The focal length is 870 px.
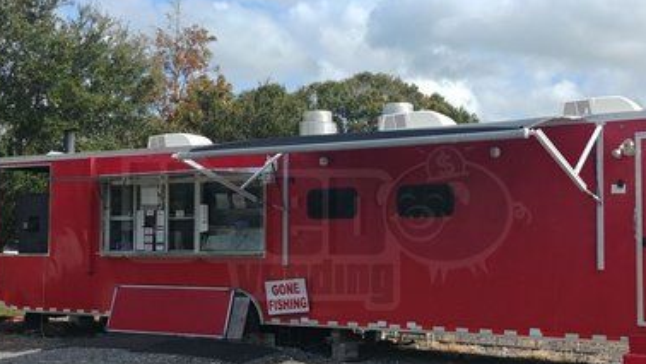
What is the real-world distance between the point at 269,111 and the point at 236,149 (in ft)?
77.7

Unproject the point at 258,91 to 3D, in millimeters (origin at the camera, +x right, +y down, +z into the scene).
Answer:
(-2642, -3727, 36024)

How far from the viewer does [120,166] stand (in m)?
12.9

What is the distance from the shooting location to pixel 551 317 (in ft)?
31.7

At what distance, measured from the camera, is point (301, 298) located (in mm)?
11343

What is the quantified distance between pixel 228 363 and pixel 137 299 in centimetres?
272

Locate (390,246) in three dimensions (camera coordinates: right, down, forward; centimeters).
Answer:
(84, 81, 1084)

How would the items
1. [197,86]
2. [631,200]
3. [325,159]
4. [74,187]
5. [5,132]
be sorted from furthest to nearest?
[197,86] > [5,132] > [74,187] > [325,159] > [631,200]

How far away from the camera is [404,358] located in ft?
37.7

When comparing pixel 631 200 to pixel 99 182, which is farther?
pixel 99 182

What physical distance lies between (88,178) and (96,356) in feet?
10.9

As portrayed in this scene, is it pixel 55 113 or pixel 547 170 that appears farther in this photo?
pixel 55 113

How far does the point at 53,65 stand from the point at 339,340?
10713 mm

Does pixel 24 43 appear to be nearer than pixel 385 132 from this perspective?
No

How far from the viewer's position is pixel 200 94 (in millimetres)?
35807

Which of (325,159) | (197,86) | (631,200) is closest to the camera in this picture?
(631,200)

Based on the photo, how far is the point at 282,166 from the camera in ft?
38.3

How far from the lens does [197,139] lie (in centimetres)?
1328

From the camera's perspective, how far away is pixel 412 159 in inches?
423

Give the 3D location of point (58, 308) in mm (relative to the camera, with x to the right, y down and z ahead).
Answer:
(-4117, 1972, 13481)

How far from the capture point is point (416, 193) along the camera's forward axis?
35.1ft

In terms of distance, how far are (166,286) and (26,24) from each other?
913 centimetres

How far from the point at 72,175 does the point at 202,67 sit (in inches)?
1014
